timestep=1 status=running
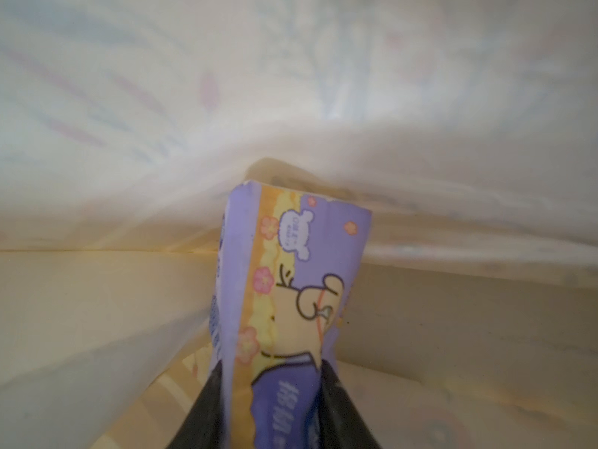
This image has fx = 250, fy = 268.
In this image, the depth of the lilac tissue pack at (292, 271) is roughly 68 mm.
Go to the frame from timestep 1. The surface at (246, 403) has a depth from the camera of 63 mm.
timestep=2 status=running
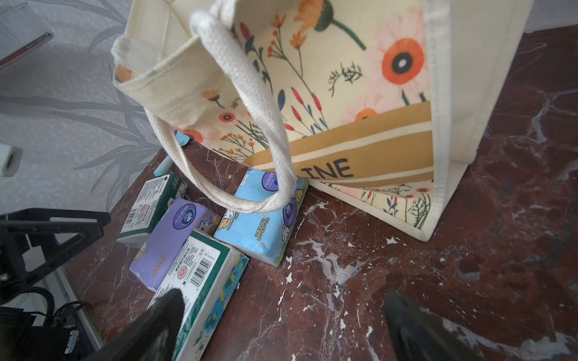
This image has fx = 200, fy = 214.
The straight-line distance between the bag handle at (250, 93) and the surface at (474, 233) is 280 mm.
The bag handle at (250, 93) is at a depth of 106 mm.
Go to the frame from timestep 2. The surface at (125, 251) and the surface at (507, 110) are 736 mm apart.
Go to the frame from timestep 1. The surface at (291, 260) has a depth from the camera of 68 mm.
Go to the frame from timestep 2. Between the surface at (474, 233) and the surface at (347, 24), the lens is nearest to the surface at (347, 24).
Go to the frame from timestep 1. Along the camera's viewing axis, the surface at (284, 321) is 67 mm out.
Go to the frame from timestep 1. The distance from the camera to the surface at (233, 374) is 62 mm.
